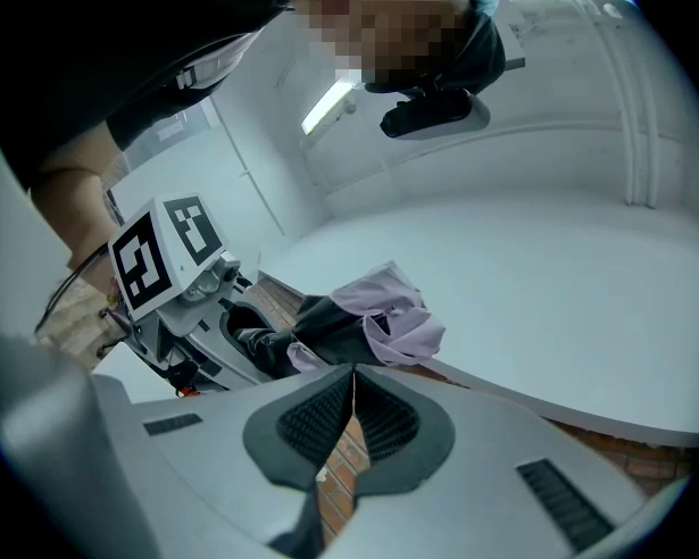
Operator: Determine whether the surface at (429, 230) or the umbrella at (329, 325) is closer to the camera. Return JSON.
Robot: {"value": "umbrella at (329, 325)"}
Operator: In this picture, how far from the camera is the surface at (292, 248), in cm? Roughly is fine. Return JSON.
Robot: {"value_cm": 261}
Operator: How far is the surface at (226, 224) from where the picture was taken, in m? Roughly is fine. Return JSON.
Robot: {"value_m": 2.26}
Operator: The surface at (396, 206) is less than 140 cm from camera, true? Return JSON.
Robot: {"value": false}
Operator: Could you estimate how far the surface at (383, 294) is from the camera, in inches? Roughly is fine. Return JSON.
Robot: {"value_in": 5}
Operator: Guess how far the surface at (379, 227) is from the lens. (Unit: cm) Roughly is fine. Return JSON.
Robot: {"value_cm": 152}
